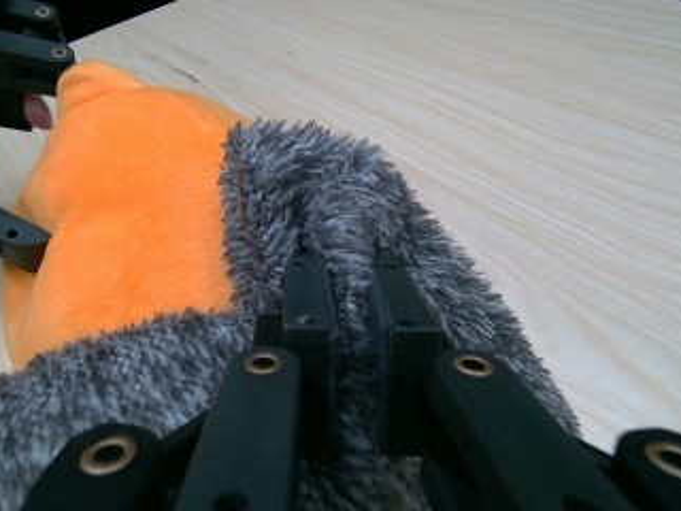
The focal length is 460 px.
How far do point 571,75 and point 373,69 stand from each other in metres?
0.141

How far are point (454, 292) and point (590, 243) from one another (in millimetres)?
156

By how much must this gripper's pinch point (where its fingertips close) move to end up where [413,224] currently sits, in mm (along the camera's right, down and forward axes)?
(22, -15, 17)

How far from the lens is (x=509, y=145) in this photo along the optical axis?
0.954ft

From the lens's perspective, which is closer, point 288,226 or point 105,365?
point 105,365

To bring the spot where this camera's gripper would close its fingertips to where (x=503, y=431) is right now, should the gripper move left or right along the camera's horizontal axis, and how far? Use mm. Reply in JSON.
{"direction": "right", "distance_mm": 21}

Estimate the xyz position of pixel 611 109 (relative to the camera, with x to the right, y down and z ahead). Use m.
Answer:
(0.171, -0.093, 0.310)

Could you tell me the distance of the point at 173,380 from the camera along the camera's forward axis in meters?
0.084

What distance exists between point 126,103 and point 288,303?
4.16 inches

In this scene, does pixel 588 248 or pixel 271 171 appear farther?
pixel 588 248

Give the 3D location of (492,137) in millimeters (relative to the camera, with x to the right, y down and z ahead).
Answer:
(94, -73, 297)

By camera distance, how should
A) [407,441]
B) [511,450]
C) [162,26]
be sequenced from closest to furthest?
[511,450], [407,441], [162,26]

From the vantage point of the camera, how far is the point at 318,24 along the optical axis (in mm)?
440

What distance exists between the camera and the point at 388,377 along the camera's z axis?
0.247 ft

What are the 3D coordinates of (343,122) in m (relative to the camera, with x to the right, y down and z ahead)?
(0.001, -0.092, 0.321)

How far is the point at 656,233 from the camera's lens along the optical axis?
236mm

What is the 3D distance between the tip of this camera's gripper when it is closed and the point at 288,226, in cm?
1.7

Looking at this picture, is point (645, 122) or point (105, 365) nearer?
point (105, 365)

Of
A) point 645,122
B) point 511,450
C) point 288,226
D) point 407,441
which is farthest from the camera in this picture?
point 645,122

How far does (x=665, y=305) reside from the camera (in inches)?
8.20

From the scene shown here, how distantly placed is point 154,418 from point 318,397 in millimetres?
31

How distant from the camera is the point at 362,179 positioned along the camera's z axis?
131 mm

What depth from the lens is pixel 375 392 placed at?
0.274ft

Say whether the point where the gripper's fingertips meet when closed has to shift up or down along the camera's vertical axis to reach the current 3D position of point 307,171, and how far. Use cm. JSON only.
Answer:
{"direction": "up", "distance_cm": 3.0}

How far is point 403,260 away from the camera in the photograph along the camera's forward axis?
116 millimetres

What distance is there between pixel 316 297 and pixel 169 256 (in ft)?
0.173
